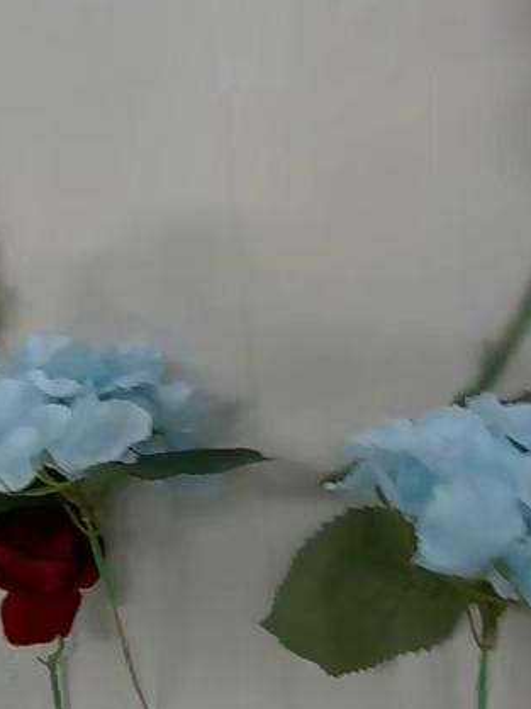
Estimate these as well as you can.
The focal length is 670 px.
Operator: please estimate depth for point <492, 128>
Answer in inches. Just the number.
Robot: 11.8
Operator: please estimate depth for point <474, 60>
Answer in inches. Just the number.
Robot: 11.8
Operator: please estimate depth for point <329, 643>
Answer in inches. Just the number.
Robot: 13.1
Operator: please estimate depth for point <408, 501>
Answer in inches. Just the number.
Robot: 10.0
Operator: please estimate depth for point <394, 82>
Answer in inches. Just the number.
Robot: 12.4
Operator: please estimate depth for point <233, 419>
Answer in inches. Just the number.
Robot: 14.7
